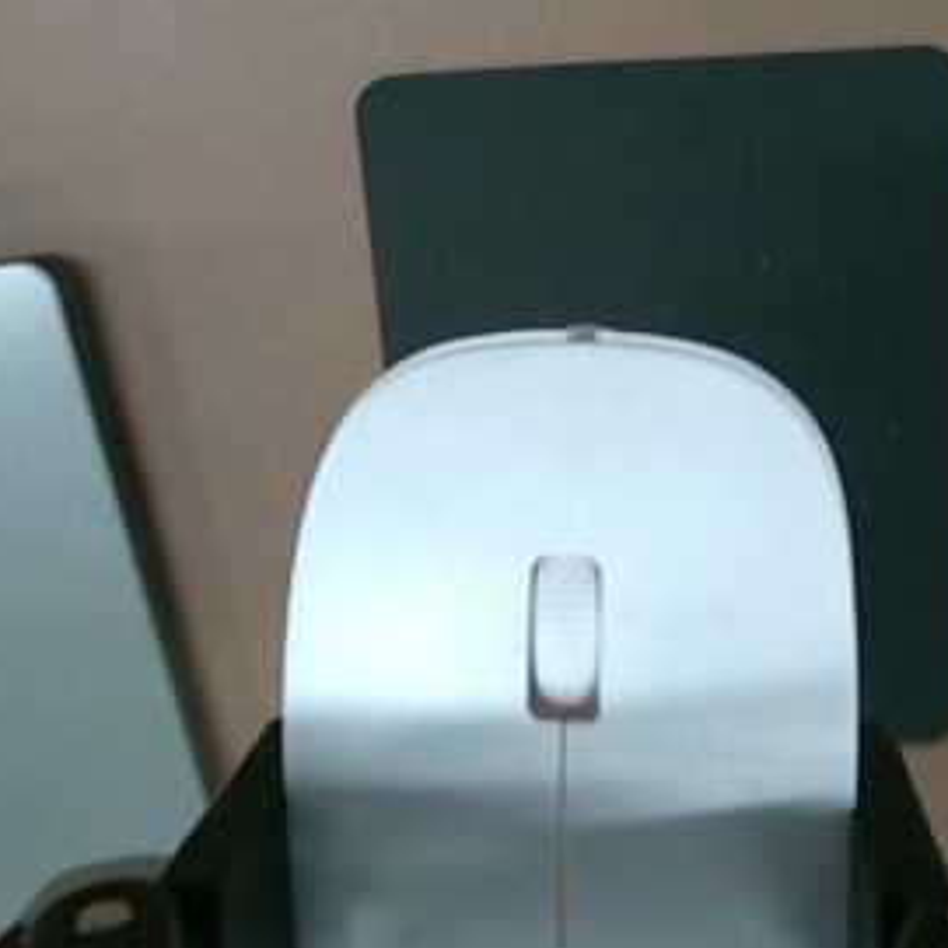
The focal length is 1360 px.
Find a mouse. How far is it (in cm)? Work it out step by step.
Location: (575, 669)
Endpoints: (285, 736), (855, 736)
Size in pixels = 855 − 285 = 570 px
Physical size ≈ 5.6 cm
Distance = focal length × physical size / size in pixels = 1360 × 5.6 / 570 = 13.4 cm
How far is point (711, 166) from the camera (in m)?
0.37
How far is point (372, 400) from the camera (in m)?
0.13
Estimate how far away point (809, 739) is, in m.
0.13
